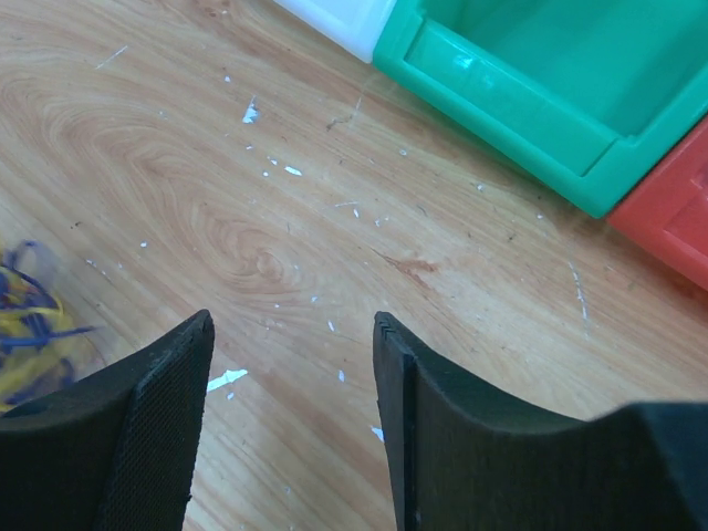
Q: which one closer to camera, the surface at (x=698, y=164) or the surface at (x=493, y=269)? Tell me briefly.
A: The surface at (x=698, y=164) is nearer the lens.
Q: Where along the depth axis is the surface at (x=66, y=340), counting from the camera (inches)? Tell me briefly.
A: Around 7.7 inches.
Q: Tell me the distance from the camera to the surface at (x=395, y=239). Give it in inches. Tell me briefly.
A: 8.5 inches or so.
